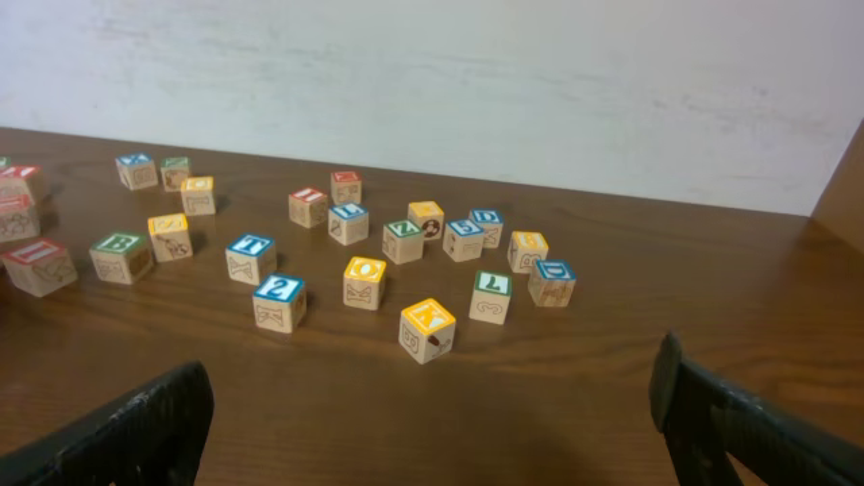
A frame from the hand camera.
If you convert top-origin pixel y to y-up coordinates using y' = height - y, which has the smaller y', the big red-framed cube at x=307, y=201 or the yellow-topped cube at x=365, y=278?
the yellow-topped cube

Sweeping upward from the bottom border of the picture, would the big red-framed cube at x=307, y=201 be reached before the yellow-topped cube at x=365, y=278?
no

